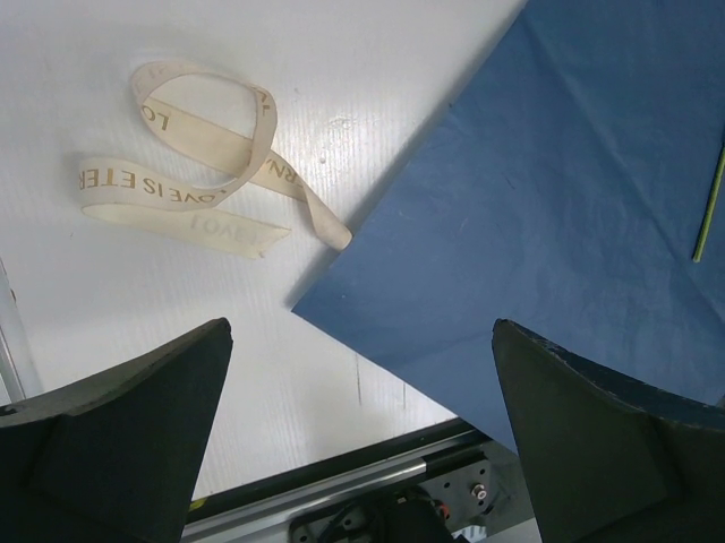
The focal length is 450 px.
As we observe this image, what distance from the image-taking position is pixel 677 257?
1.491ft

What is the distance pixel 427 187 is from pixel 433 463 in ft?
0.838

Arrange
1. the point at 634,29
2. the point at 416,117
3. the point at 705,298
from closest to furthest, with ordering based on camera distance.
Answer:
1. the point at 416,117
2. the point at 634,29
3. the point at 705,298

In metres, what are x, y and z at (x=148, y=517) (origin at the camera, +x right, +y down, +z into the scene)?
(-0.046, 0.051, 0.094)

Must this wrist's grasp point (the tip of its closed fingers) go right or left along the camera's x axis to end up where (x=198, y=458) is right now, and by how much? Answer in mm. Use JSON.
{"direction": "left", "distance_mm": 44}

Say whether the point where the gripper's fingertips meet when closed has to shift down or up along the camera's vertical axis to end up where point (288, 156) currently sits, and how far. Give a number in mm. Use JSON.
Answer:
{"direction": "up", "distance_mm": 95}

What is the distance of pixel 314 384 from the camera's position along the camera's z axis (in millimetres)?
340

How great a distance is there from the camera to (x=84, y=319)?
0.877 ft

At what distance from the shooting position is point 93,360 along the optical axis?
0.906ft

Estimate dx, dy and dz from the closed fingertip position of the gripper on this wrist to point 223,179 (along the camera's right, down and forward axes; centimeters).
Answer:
(-8.5, -7.8, 12.3)

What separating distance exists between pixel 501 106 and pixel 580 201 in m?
0.120

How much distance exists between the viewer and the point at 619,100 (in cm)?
36.5

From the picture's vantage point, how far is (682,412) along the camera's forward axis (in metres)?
0.071

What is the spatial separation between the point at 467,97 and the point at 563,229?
14.9 cm

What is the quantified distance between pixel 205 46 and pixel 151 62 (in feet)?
0.102

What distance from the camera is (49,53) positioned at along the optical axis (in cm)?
22.5

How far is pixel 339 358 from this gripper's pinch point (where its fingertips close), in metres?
0.198

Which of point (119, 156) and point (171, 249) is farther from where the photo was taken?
point (171, 249)

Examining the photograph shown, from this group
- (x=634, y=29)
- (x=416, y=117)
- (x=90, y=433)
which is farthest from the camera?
(x=634, y=29)

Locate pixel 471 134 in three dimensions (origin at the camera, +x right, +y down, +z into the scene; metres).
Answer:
(0.077, -0.105, 0.321)

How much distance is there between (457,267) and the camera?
0.352 meters

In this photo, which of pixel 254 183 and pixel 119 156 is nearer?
pixel 119 156

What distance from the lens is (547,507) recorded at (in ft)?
0.342

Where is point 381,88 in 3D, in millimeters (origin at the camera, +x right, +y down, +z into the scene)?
(11, -125, 292)

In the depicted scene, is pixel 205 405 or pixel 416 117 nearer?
pixel 205 405

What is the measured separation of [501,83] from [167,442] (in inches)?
12.44

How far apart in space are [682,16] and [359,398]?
0.413 m
